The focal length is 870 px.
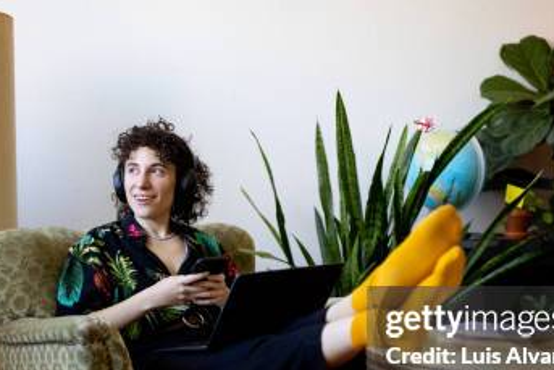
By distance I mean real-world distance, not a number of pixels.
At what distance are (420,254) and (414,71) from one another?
6.48 ft

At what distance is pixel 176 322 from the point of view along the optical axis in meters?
2.04

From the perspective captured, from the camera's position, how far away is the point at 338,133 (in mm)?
2566

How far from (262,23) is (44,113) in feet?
2.73

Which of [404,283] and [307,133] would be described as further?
[307,133]

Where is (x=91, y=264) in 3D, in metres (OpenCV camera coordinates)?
(-0.43, 0.18, 2.00)

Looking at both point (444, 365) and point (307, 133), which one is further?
point (307, 133)

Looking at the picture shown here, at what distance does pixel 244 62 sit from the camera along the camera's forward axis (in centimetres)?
310

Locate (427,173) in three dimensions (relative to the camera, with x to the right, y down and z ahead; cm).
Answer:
(42, -3, 243)

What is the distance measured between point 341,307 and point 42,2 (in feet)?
5.66

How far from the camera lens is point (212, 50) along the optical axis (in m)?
3.06

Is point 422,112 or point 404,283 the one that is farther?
point 422,112

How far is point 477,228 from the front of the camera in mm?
3388

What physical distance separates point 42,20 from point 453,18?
5.05 ft

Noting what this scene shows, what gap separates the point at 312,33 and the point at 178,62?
518mm

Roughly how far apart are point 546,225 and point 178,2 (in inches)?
58.9

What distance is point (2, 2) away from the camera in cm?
283

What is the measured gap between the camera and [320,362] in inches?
60.8

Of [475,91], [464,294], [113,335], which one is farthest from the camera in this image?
[475,91]

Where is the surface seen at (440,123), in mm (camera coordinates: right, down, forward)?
(628, -236, 3357)

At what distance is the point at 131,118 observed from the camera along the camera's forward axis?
9.71ft

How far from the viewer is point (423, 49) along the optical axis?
3.35m

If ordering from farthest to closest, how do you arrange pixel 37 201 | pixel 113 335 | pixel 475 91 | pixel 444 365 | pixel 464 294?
pixel 475 91
pixel 37 201
pixel 464 294
pixel 113 335
pixel 444 365
